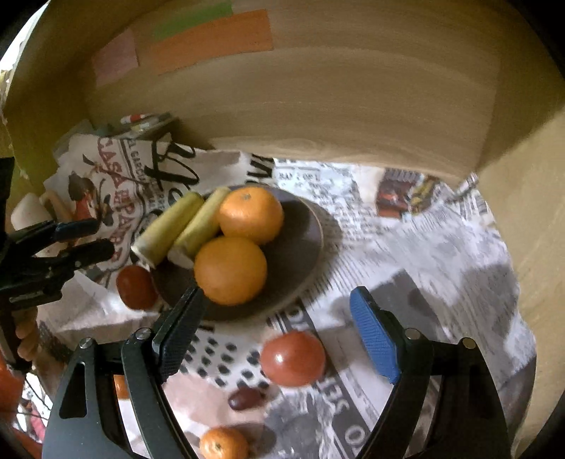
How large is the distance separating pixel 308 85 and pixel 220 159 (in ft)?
0.520

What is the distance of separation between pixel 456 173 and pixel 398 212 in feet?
0.417

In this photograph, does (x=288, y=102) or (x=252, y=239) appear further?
(x=288, y=102)

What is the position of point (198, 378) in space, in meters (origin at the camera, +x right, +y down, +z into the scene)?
(-0.066, 0.122, 0.146)

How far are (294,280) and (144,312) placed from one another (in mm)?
165

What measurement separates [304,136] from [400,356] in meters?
0.295

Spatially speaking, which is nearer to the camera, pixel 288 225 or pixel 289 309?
pixel 289 309

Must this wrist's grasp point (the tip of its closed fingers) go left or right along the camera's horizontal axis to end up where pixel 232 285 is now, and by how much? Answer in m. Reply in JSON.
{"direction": "left", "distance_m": 0.035}

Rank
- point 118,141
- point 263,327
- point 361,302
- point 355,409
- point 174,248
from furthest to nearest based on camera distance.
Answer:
point 118,141 → point 174,248 → point 263,327 → point 355,409 → point 361,302

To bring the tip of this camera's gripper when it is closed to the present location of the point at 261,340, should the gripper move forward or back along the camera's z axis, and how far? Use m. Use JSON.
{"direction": "forward", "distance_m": 0.041}

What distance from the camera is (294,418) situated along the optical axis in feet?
0.394

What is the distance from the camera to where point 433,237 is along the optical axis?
0.767 ft

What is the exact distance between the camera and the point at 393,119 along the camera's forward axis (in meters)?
0.229

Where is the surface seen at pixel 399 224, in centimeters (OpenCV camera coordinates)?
(15.9, -1.2, 25.2)

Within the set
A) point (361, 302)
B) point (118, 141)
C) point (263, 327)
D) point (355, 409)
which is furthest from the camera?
point (118, 141)

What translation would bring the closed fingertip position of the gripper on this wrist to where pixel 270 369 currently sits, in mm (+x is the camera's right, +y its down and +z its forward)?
(-5, 56, -1)

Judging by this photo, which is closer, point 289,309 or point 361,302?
point 361,302

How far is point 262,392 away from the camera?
0.457 feet

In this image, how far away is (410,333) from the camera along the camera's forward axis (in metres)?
0.067

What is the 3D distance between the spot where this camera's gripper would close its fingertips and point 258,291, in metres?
0.050

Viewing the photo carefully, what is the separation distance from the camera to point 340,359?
0.502 ft

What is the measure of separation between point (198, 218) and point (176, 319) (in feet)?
0.539

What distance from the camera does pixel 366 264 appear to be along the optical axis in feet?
0.694

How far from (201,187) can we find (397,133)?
29.8 cm

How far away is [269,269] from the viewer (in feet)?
0.709

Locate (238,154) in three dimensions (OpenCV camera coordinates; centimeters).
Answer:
(-5.4, -11.4, 29.5)

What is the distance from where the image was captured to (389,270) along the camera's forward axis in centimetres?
20.1
